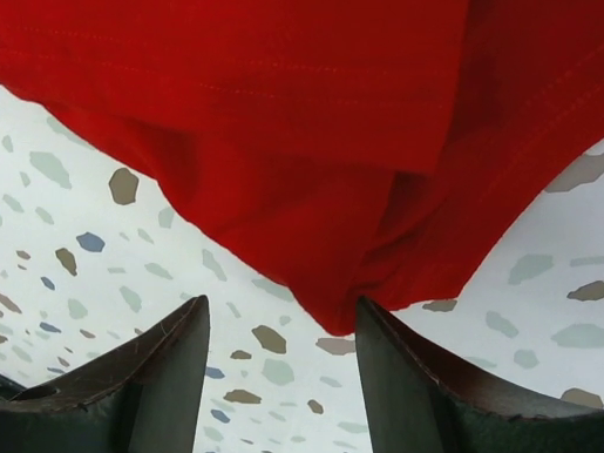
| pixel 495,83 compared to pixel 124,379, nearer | pixel 124,379 |
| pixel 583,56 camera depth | 110mm |
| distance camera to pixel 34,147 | 182mm |
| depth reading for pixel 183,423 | 108mm |
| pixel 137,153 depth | 145mm |
